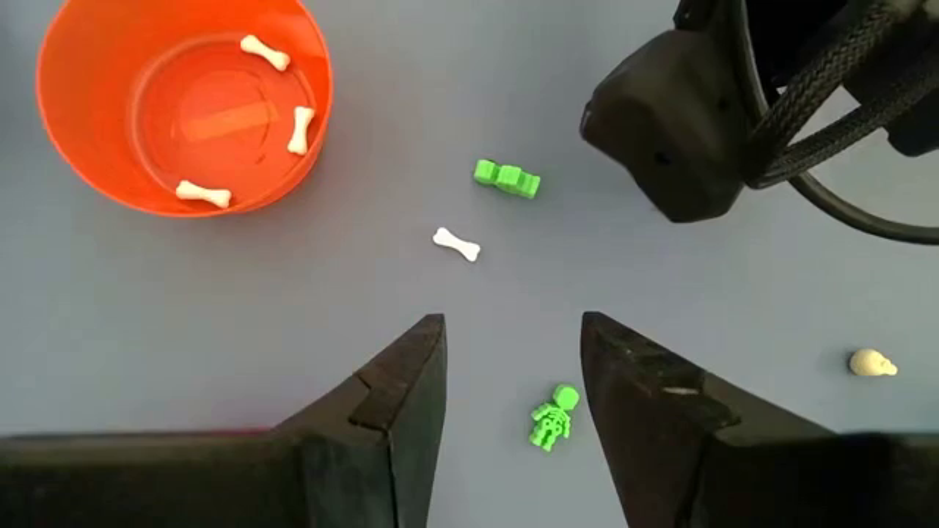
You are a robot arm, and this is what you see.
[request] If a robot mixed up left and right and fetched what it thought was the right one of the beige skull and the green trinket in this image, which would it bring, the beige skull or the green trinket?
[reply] the green trinket
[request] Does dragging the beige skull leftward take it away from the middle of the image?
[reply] no
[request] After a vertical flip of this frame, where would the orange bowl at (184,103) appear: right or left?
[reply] left
